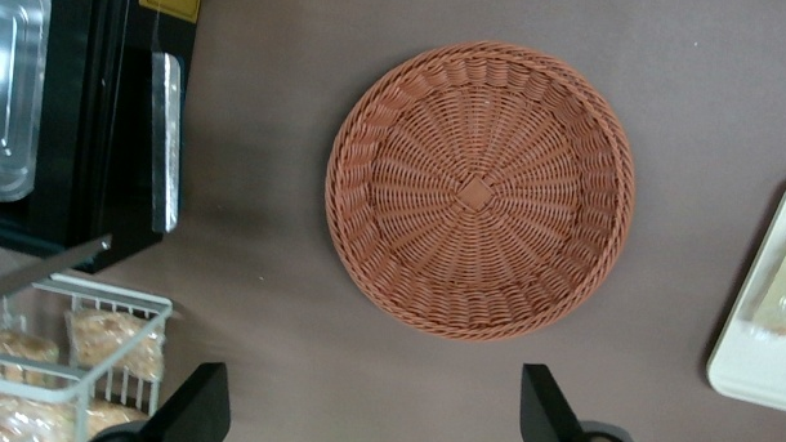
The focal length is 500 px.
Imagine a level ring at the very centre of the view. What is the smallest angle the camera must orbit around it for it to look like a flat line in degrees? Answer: 74
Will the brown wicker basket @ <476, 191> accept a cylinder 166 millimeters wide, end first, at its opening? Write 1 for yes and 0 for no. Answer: 1
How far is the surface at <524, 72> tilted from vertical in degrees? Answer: 30
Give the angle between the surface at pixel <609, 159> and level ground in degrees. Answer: 63
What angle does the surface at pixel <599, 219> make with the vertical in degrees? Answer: 26
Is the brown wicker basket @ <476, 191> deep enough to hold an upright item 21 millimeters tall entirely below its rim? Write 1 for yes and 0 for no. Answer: 1
